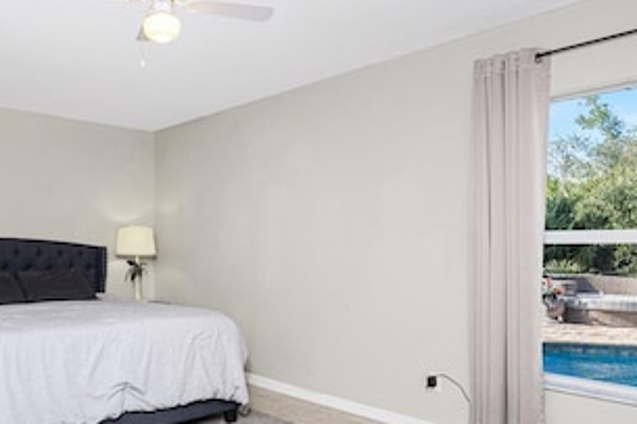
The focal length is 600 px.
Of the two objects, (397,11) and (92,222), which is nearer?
(397,11)

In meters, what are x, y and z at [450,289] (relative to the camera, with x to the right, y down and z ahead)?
(0.74, 0.47, 3.82)

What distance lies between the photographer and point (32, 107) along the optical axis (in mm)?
4854

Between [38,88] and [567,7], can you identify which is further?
[38,88]

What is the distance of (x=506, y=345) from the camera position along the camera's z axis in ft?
11.4

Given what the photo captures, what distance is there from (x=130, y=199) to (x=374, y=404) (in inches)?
123

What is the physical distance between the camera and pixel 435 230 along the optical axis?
391 centimetres

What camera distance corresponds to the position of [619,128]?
11.6 ft

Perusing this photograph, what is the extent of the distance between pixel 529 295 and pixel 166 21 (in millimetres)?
2327

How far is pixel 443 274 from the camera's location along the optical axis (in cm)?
385

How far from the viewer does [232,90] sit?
15.4 ft

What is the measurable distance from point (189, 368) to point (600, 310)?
2.26m

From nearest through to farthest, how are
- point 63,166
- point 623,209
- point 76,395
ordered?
point 76,395
point 623,209
point 63,166

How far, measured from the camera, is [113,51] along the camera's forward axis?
3.63 m

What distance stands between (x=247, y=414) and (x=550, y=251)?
6.89ft

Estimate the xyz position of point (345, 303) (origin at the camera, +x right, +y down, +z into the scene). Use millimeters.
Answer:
(156, 654, 4327)

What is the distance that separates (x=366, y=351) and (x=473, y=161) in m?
1.43

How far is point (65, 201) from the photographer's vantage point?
522 centimetres

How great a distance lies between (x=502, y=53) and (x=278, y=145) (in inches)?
70.0

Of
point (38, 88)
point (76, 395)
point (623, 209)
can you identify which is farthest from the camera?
point (38, 88)

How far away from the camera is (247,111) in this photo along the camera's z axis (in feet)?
16.6

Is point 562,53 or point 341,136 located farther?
point 341,136

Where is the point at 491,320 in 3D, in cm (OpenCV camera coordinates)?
(90, 60, 351)
